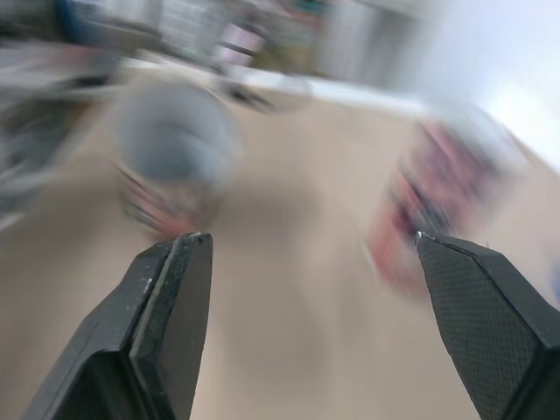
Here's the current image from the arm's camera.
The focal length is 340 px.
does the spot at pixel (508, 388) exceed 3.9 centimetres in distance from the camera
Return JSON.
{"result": true}
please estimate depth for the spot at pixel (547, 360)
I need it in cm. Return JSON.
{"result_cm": 5.5}
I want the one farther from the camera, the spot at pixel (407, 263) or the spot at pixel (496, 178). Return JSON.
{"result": "spot at pixel (407, 263)"}
